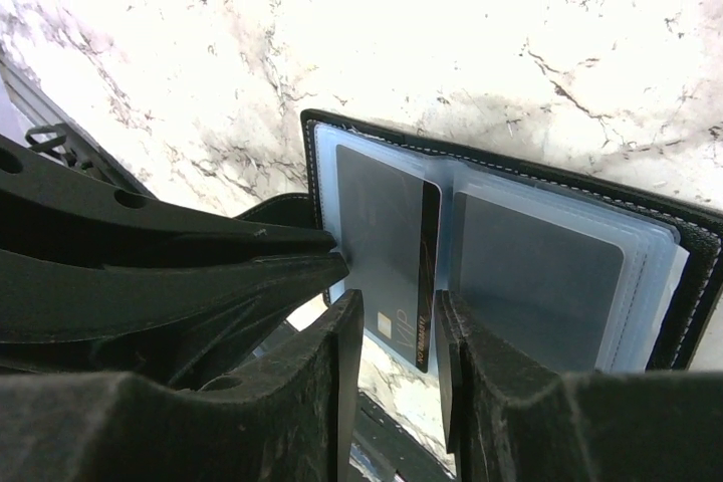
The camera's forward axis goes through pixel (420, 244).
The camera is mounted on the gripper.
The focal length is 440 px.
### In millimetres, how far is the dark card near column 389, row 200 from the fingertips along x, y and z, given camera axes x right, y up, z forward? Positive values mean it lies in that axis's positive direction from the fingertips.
(-4, 34, 7)

